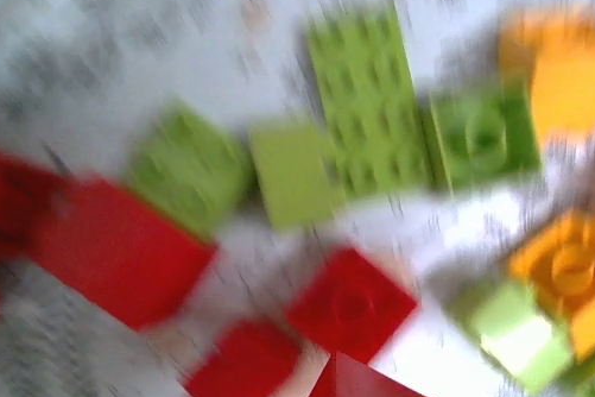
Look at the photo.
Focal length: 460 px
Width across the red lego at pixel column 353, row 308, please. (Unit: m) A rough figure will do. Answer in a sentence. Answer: The real-world width of the red lego at pixel column 353, row 308 is close to 0.03 m.
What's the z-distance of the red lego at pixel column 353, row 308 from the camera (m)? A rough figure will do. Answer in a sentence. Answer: The image puts the red lego at pixel column 353, row 308 at a depth of 0.15 m.
